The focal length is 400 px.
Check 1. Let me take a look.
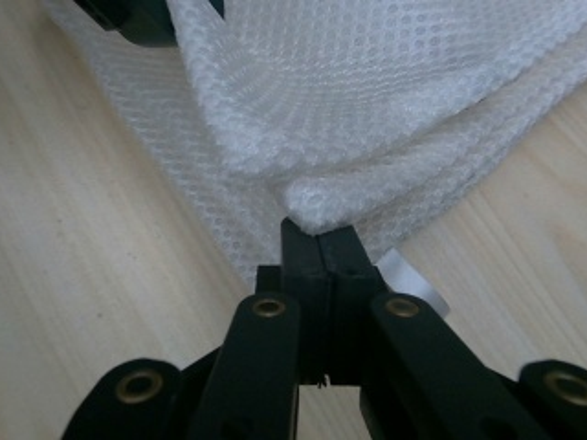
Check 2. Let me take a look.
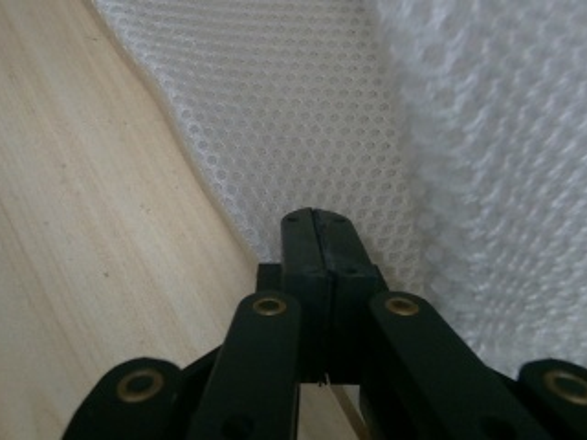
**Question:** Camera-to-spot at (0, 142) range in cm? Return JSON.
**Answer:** {"result_cm": 11.6}

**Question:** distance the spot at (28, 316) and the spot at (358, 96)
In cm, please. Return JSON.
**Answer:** {"result_cm": 10.9}

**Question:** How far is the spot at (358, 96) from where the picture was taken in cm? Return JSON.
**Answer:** {"result_cm": 10.6}

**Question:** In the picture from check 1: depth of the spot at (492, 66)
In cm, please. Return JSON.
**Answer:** {"result_cm": 13.5}

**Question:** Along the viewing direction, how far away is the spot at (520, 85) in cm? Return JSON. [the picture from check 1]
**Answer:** {"result_cm": 14.1}

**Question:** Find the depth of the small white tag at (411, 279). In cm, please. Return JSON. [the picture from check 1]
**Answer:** {"result_cm": 13.2}

